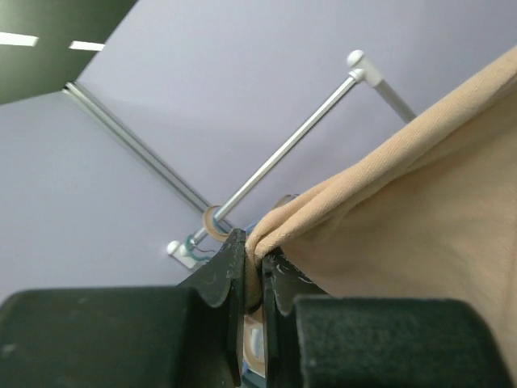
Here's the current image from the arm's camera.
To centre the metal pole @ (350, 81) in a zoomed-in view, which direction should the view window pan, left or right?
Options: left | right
right
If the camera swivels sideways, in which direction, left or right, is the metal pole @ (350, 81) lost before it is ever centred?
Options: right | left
left
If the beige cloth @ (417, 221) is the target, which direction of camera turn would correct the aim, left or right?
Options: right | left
right
